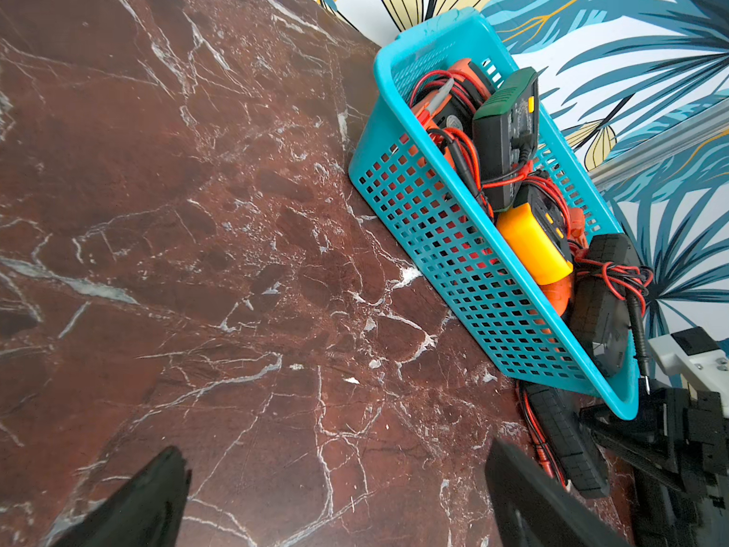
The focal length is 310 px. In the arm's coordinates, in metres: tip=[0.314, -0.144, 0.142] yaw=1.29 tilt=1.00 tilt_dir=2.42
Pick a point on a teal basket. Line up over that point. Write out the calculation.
Teal basket: pixel (402, 176)
Spot straight below the gripper: (222, 438)
Error right in the picture ≈ 0.103 m
Error up in the picture ≈ 0.187 m
Picture right, in the arm's axes = (cos(yaw), sin(yaw)) = (cos(1.29), sin(1.29)) = (0.277, 0.961)
Picture up, in the arm's axes = (-sin(yaw), cos(yaw)) = (-0.961, 0.277)
Move = error right * picture right + error up * picture up = 0.103 * (0.277, 0.961) + 0.187 * (-0.961, 0.277) = (-0.151, 0.151) m
Goal = tip + move = (0.314, -0.144) + (-0.151, 0.151) = (0.163, 0.007) m
Length of the move = sqrt((-0.151)^2 + 0.151^2) = 0.214 m
Already lined up (within 0.02 m)? 0.214 >= 0.02, so no
